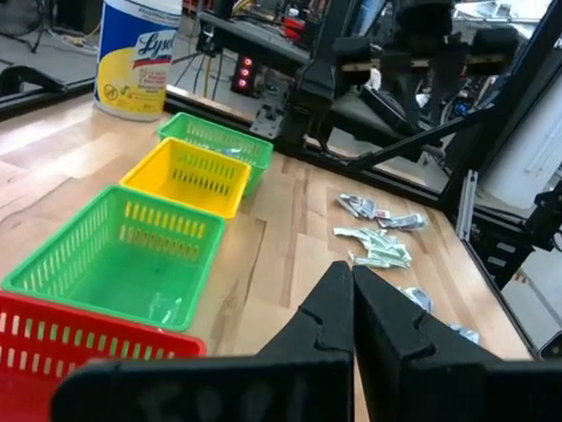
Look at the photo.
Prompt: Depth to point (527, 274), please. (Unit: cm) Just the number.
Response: 251.7

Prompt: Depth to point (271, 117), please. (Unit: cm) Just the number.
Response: 80.0

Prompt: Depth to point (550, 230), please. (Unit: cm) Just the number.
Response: 78.8

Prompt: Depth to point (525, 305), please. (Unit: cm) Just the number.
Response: 219.4

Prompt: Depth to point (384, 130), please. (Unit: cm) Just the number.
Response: 100.8

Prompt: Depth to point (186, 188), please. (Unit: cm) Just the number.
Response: 51.7

